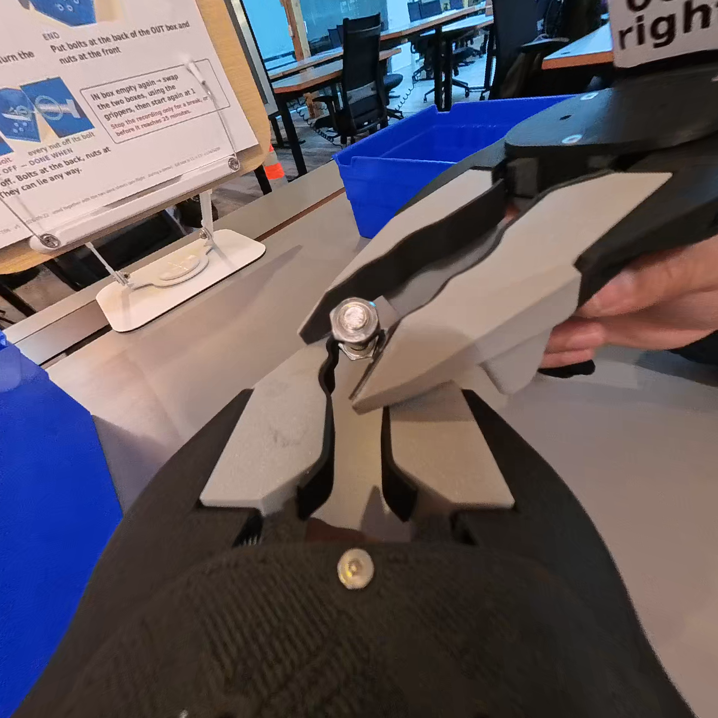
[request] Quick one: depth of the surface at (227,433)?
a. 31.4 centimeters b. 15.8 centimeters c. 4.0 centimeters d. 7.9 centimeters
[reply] d
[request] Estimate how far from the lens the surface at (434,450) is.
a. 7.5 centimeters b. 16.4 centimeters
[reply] a
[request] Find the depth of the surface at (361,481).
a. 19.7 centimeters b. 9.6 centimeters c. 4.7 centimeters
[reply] a
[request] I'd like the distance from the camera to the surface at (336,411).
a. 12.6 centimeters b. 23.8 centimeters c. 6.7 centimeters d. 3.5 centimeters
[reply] b
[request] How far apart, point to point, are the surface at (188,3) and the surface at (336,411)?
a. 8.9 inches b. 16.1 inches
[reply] b
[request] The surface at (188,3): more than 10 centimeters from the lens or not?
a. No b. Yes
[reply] b
